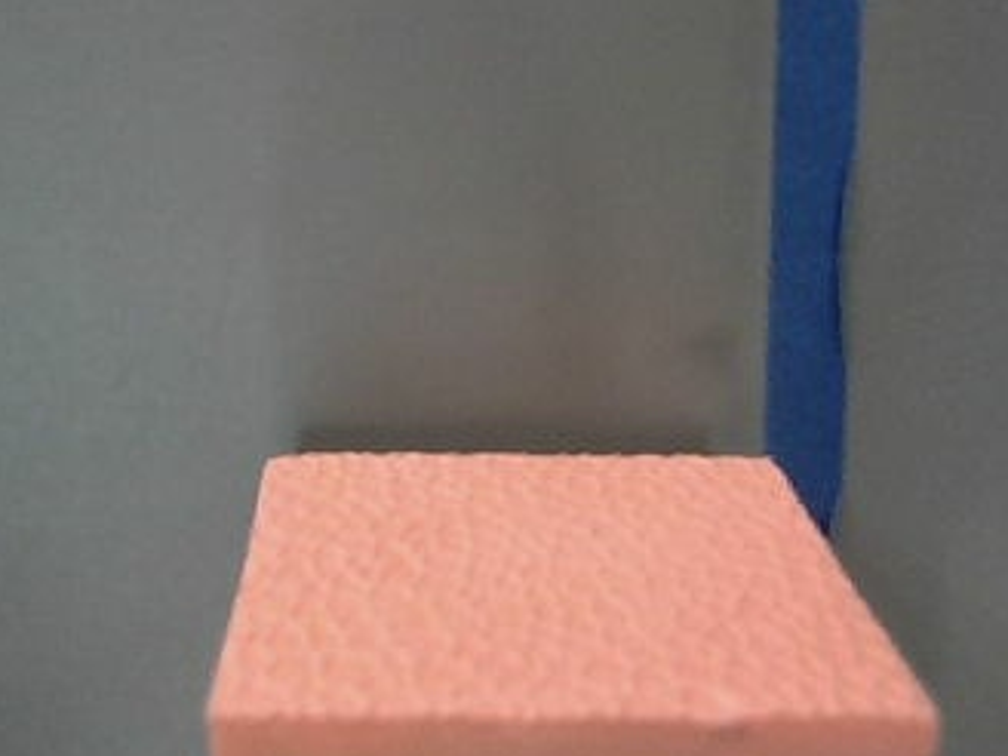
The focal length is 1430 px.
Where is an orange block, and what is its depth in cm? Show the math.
Location: (579, 739)
Opposite edges: (213, 749), (932, 749)
Size in the image = 932 - 213 = 719 px
Actual size: about 5.9 cm
Distance = focal length * actual size / size in the image = 1430 * 5.9 / 719 = 11.7 cm
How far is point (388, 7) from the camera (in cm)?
16.7
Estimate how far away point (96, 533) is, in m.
0.177
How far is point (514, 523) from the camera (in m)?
0.145
